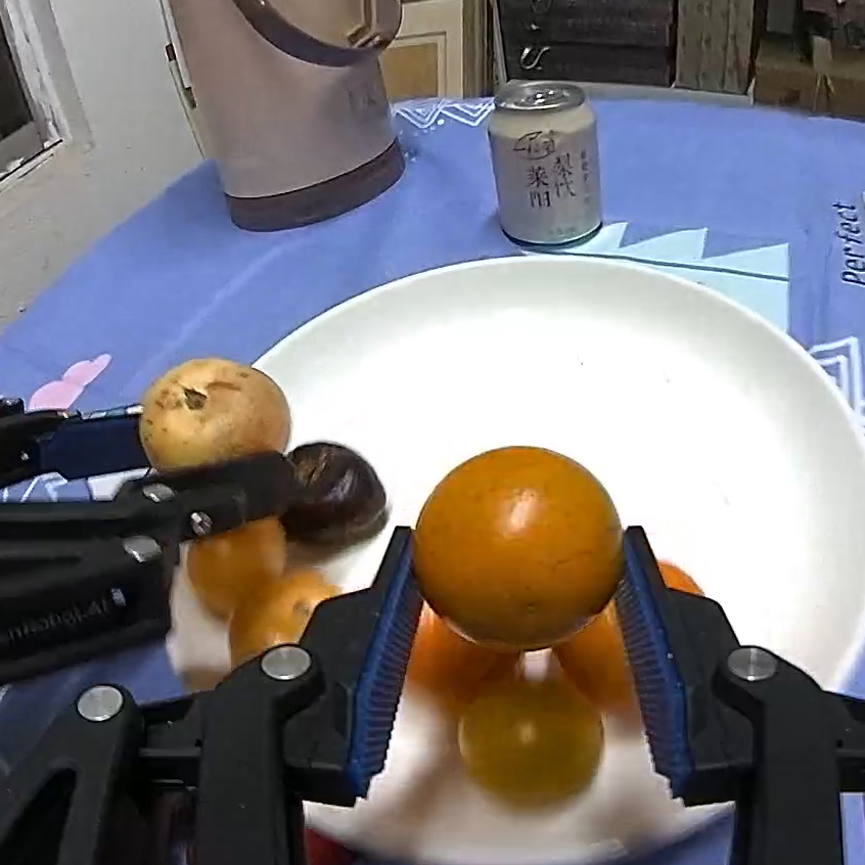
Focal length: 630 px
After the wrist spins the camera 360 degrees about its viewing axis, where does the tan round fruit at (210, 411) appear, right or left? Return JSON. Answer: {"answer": "left"}
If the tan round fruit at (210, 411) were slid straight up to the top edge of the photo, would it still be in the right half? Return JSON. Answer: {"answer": "no"}
